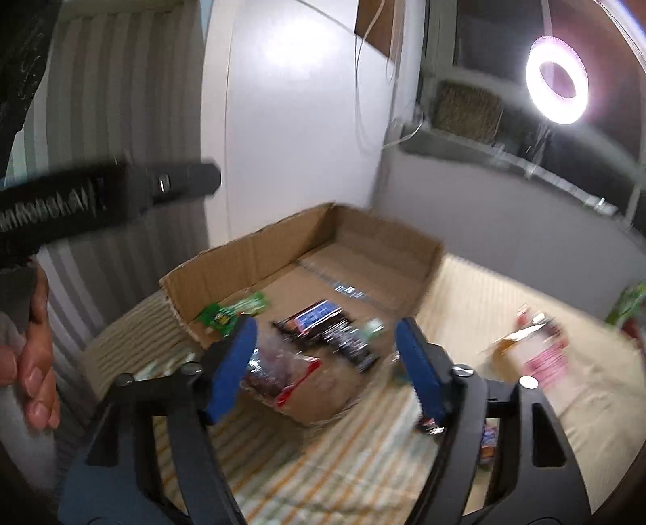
Taking the point at (x=489, y=414) as the reference, how far behind it is the point at (x=174, y=328) in depth? Report lengths in millimetres. Just the number. 141
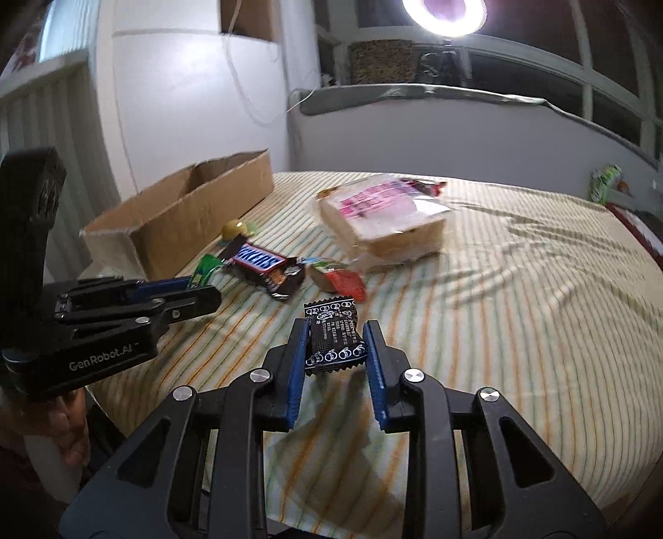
Taking the point at (x=402, y=465) as the reference, how far behind it is the point at (x=398, y=92) in depth? Report lengths in millimetres. Just the number. 545
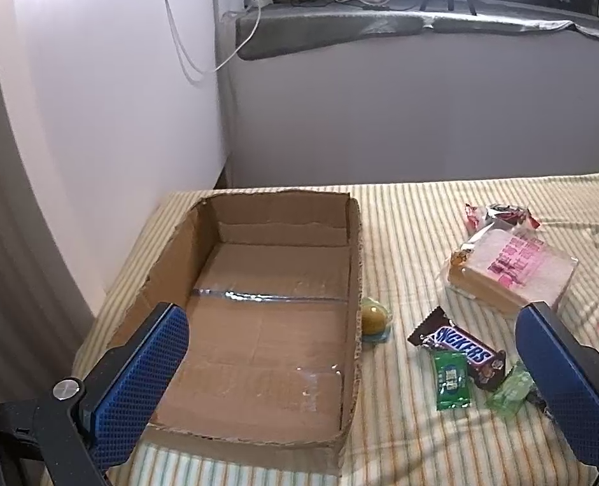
Taking the point at (x=183, y=77) as the reference, how far behind it is the point at (x=583, y=102) in depth? Report lengths in millimetres. Just the number. 165
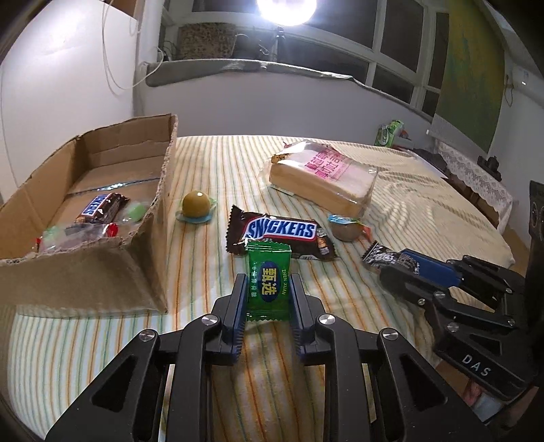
Taking the point at (x=138, y=339) as the reference, how far behind it is the point at (x=299, y=131) in depth? Report lengths in millimetres. Just the number. 741
